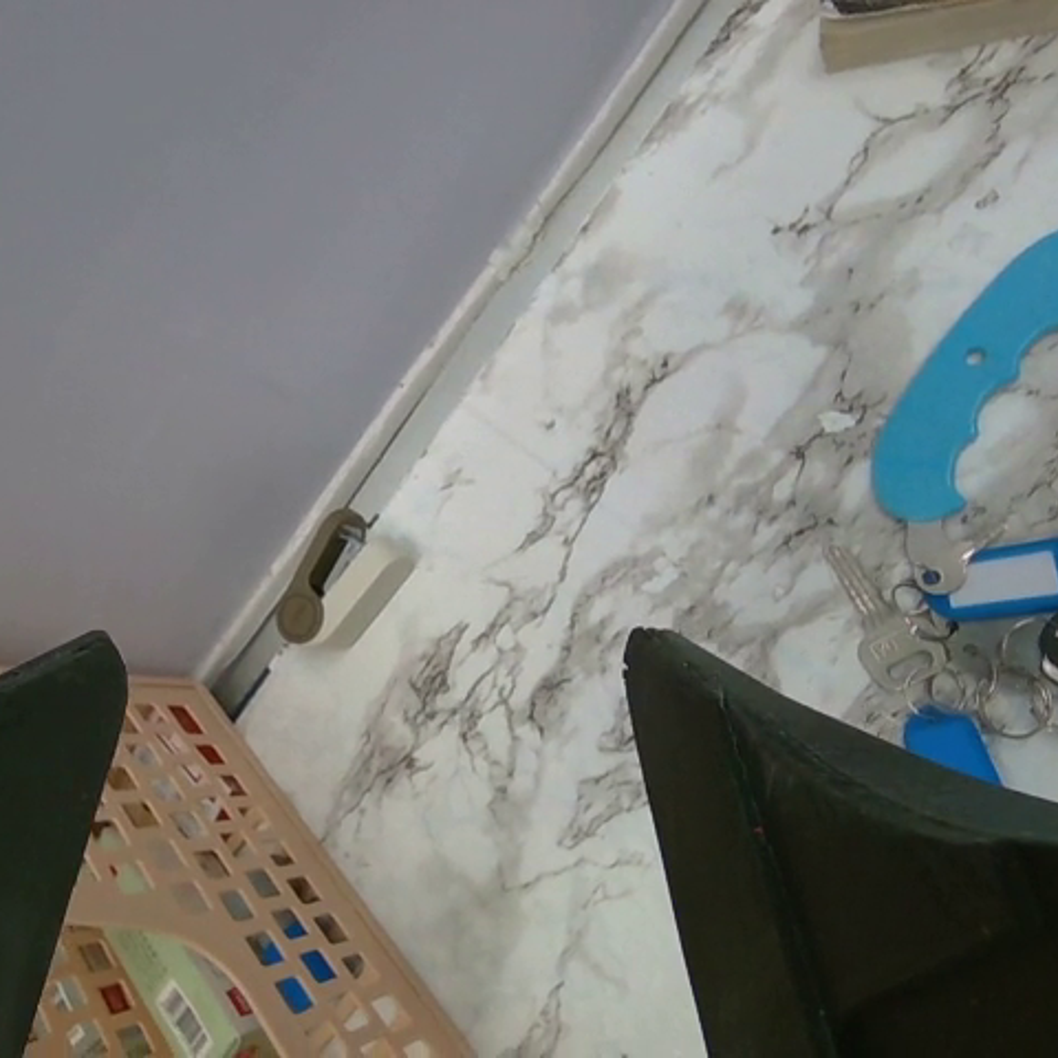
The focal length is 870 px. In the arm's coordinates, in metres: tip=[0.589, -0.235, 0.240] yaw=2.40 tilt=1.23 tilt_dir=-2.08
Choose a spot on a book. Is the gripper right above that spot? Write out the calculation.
Book: at (904, 38)
Spot straight below the gripper: (701, 723)
Offset right in the picture ≈ 0.106 m
Offset up in the picture ≈ 0.242 m
Picture right, in the arm's axes = (cos(yaw), sin(yaw)) = (cos(2.40), sin(2.40)) = (-0.737, 0.675)
Picture up, in the arm's axes = (-sin(yaw), cos(yaw)) = (-0.675, -0.737)
Move = offset right × picture right + offset up × picture up = 0.106 × (-0.737, 0.675) + 0.242 × (-0.675, -0.737) = (-0.241, -0.107) m
Target = tip + move = (0.589, -0.235) + (-0.241, -0.107) = (0.348, -0.342) m
Length of the move = √((-0.241)² + (-0.107)²) = 0.264 m
Lined up (within 0.02 m)? 0.264 ≥ 0.02, so no
